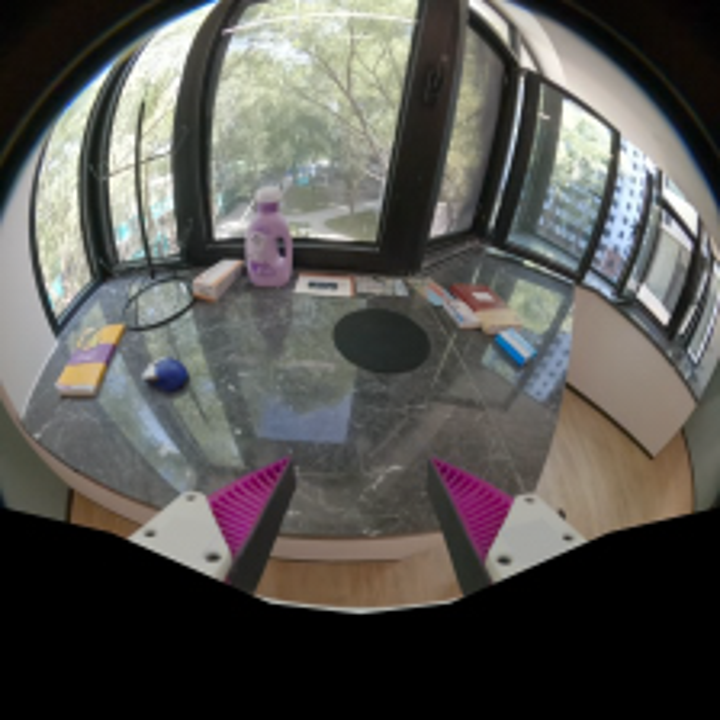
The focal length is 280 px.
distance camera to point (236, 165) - 61 centimeters
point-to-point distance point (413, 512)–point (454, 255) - 104 centimeters
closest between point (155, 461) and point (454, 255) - Point (155, 461)
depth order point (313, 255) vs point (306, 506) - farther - Point (313, 255)
